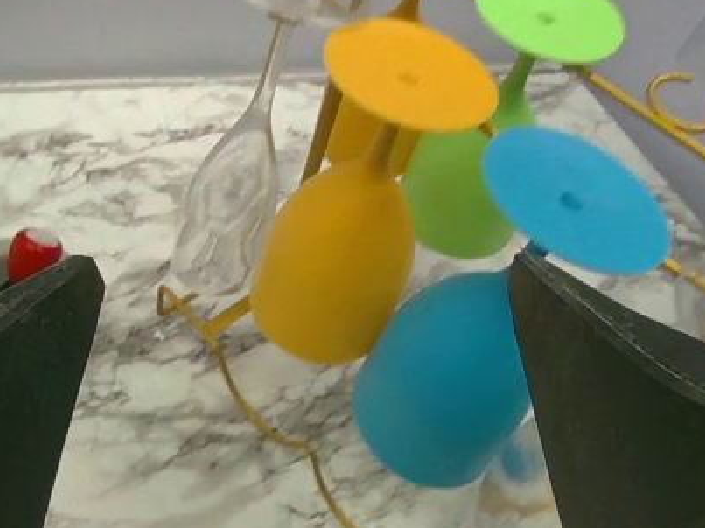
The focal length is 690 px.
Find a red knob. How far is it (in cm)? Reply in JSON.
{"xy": [37, 249], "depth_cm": 48.4}
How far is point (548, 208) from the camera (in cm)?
24.9
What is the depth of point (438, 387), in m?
0.298
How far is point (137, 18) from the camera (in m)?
0.702
